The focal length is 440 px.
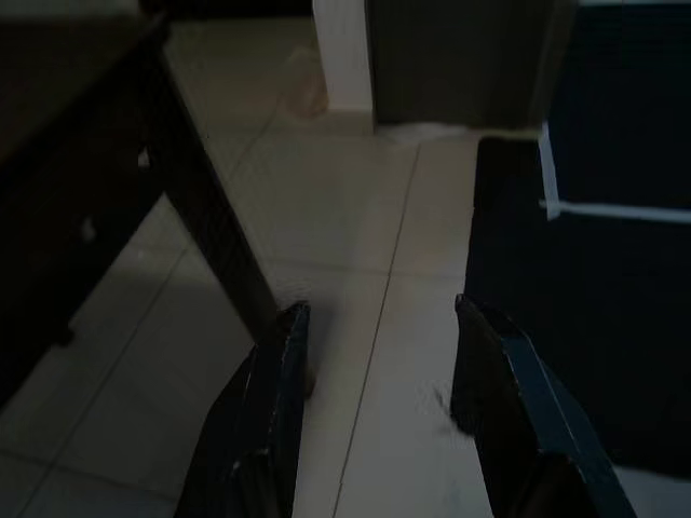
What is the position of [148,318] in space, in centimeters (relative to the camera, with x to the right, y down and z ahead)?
(-46.5, 13.9, 102.6)

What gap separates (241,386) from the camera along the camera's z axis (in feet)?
0.26

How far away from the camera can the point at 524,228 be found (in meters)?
1.04

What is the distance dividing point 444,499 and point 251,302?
1.455 feet

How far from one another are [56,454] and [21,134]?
0.84 metres

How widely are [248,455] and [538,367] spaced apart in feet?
0.17

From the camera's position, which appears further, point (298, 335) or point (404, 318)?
point (404, 318)

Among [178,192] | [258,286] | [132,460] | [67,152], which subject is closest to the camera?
[67,152]

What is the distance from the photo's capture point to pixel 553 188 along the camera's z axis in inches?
43.99

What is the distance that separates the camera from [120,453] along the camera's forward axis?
849 mm

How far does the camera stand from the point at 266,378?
7.9cm

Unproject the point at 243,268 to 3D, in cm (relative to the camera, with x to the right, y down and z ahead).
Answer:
(-13.3, 1.1, 56.2)

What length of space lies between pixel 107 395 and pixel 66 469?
0.14m

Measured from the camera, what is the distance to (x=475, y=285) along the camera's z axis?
0.96 metres

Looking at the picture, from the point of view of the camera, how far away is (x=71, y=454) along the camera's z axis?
0.86 m

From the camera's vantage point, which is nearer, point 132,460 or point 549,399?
point 549,399

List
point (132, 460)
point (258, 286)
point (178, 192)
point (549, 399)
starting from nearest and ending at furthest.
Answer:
point (549, 399) → point (178, 192) → point (258, 286) → point (132, 460)

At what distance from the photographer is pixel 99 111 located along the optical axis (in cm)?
31.0

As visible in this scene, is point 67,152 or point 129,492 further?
point 129,492

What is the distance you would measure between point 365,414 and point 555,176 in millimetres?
790

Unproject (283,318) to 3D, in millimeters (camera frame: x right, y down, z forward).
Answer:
(-15, 14, 102)

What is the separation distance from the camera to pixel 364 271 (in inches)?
40.88

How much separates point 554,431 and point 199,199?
44.1cm
